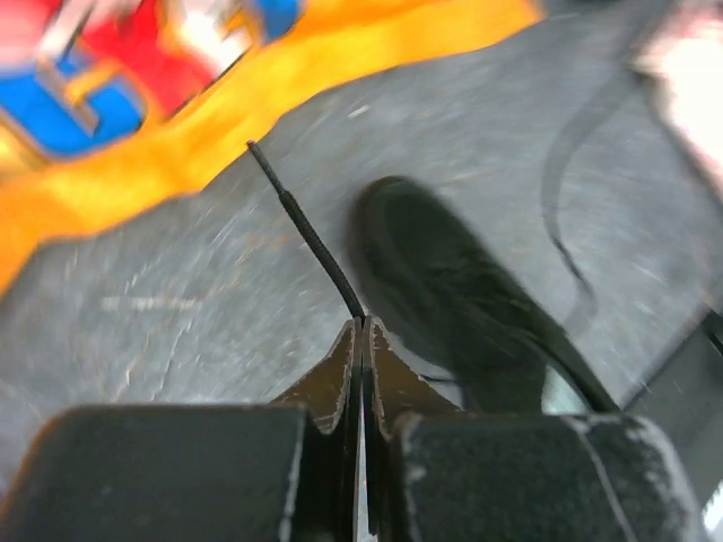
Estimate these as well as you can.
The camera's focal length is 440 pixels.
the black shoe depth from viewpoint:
292 millimeters
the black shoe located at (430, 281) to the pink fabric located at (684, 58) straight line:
383 millimeters
